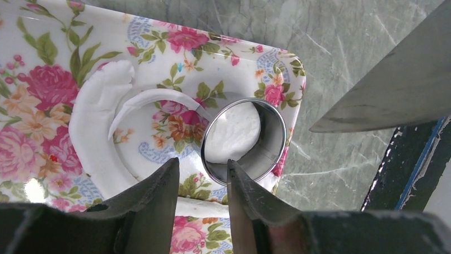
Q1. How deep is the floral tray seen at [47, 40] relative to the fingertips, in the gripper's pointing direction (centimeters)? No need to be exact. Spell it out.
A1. four centimetres

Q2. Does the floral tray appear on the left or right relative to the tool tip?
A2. left

